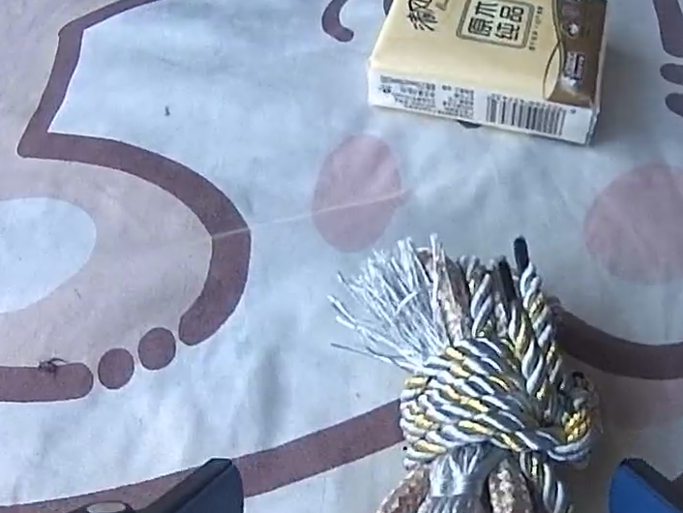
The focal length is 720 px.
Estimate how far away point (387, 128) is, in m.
0.237
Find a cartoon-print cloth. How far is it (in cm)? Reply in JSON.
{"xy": [44, 102], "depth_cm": 24.9}
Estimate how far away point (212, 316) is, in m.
0.206
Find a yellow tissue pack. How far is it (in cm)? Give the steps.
Pixel: (493, 68)
Edges: (378, 32), (602, 73)
Span in pixels = √((602 − 378)² + (73 − 32)²) = 228 px
True span ≈ 7.3 cm
Distance from the camera = focal length × true span ÷ span in pixels = 720 × 7.3 ÷ 228 = 23.1 cm
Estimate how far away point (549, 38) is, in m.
0.221
